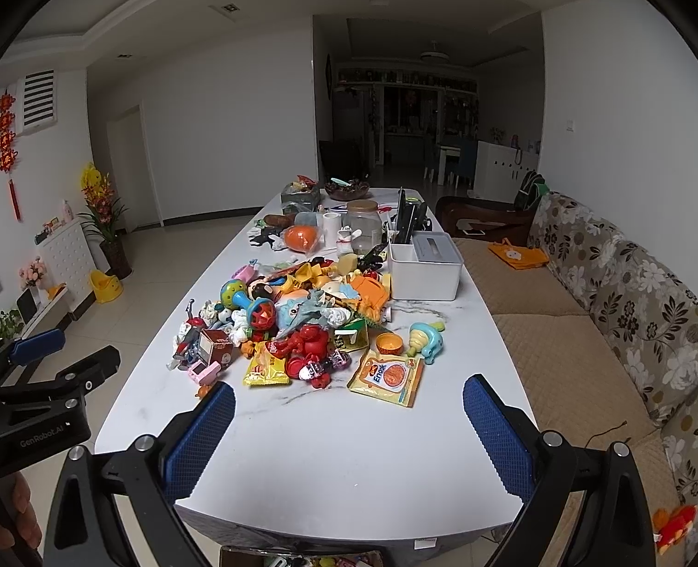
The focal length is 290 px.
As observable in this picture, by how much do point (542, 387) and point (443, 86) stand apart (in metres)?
6.724

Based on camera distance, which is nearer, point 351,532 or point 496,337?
point 351,532

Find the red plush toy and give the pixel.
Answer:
(675, 526)

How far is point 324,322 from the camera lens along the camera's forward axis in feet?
1.603

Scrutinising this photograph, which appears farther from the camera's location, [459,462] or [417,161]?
[417,161]

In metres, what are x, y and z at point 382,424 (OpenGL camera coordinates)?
(0.051, -0.212, -0.391)

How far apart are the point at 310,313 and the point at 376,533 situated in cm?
36.8

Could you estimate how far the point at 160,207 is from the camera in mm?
3344

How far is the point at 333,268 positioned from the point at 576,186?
6.027 ft

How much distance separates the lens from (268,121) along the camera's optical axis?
2.834m

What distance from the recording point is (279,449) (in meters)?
0.357

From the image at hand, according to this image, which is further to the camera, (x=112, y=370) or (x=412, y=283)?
(x=412, y=283)

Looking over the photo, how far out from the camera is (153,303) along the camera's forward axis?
190.9 centimetres

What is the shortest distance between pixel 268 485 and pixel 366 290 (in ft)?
1.311

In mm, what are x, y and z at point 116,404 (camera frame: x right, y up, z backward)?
(-468, -231, -388)

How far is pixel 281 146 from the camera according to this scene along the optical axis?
3.009 meters

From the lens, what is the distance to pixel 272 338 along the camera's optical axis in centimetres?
53.6

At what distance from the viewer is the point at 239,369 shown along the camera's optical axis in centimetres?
48.8
